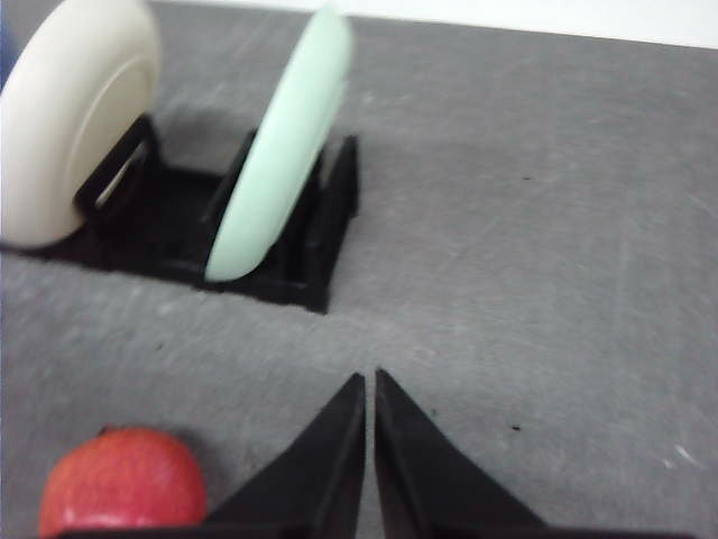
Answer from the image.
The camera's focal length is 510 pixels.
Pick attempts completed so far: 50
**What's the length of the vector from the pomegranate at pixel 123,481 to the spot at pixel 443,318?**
About 23.1cm

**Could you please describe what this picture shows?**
A black rack holding a cream-coloured dish and a pale green dish stands on a grey surface, with a round red fruit-like object in the lower left and dark gripper fingers at the bottom edge.

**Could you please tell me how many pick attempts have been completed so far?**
So far, 50 pick attempts have been completed.

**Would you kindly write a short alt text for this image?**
Dishes in a black rack and a red fruit-like object on a grey surface, seen from above a gripper.

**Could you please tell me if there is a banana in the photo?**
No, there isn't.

